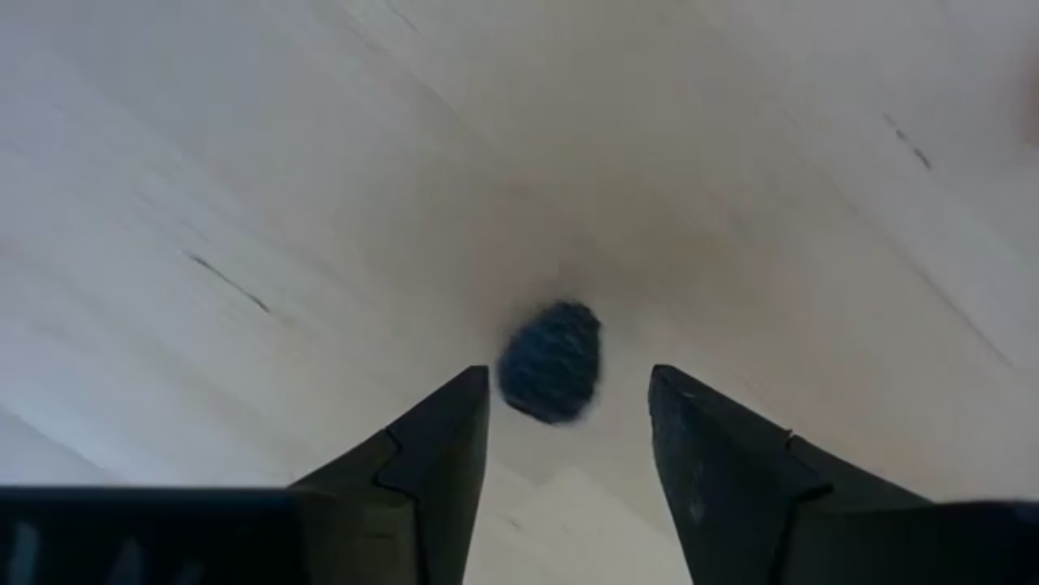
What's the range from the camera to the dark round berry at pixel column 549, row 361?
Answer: I'd estimate 5.0 in.
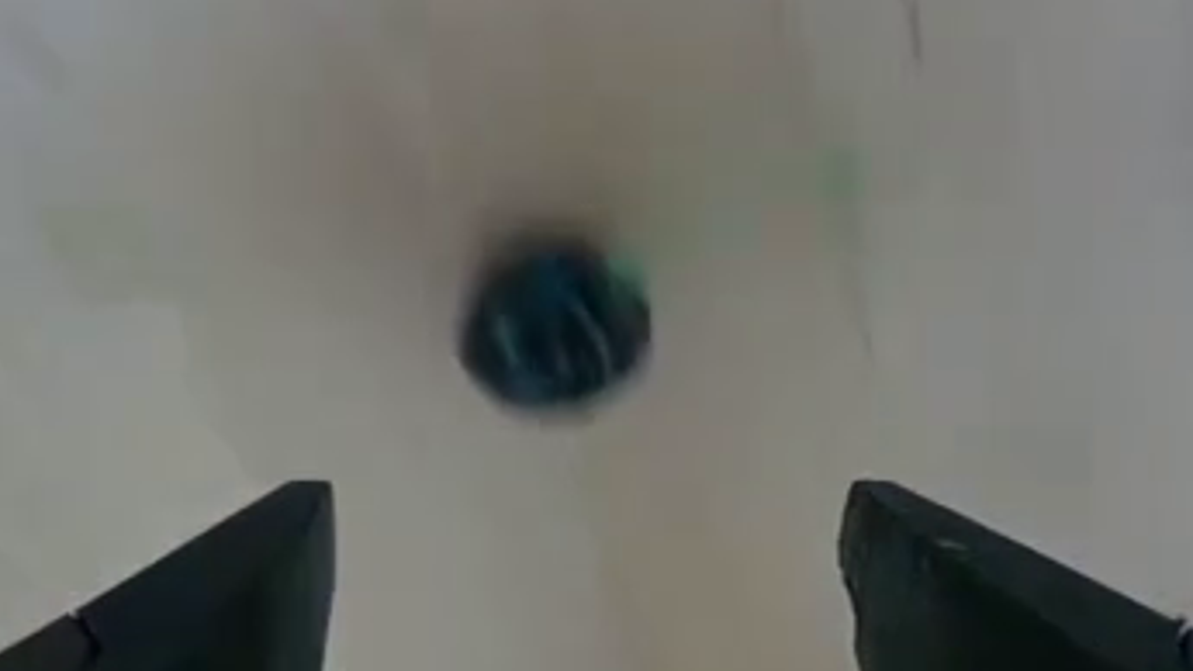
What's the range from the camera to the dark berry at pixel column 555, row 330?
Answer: I'd estimate 6.3 in.
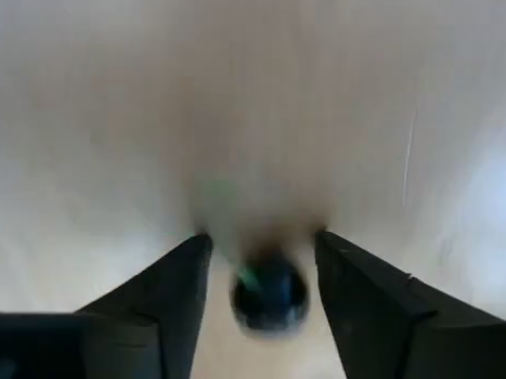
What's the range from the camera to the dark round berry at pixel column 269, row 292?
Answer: I'd estimate 4.7 in.
